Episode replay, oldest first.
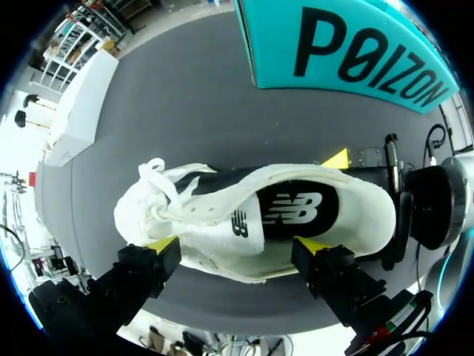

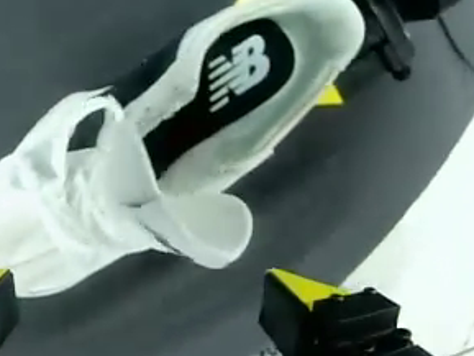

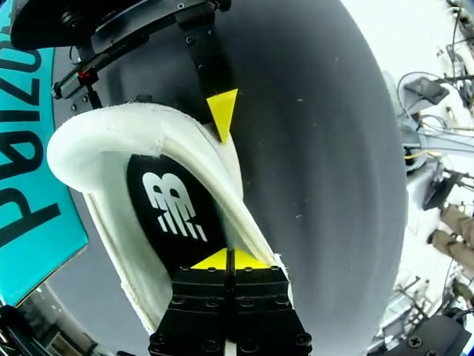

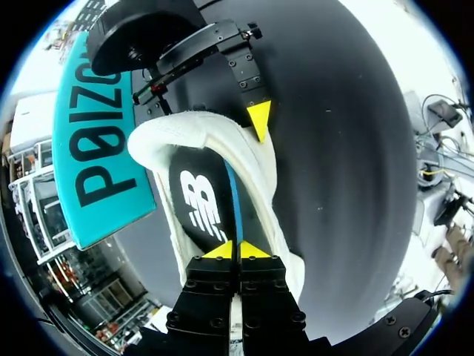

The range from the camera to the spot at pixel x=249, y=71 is four inches.
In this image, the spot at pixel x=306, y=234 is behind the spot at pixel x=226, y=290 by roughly four inches.
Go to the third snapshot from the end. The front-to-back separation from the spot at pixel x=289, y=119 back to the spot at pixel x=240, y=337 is four inches.
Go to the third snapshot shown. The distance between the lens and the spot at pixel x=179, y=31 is five inches.
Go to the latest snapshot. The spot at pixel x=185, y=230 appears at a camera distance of five inches.
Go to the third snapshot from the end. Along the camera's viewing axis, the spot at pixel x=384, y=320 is three inches out.
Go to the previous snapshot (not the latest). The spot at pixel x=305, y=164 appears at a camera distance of six inches.
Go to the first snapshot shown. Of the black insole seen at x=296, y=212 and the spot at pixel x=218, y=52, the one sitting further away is the spot at pixel x=218, y=52.
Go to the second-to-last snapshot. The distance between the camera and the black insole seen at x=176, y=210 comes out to five inches.
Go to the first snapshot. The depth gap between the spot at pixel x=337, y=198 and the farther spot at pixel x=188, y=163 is three inches.
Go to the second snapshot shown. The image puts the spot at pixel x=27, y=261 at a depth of seven inches.
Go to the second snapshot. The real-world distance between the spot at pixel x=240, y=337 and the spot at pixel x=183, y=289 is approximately three inches.
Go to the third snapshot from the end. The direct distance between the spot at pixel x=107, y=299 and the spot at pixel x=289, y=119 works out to eight inches.
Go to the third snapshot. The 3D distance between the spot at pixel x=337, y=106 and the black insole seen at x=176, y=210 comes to six inches.
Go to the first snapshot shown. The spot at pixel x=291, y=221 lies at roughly five inches from the camera.
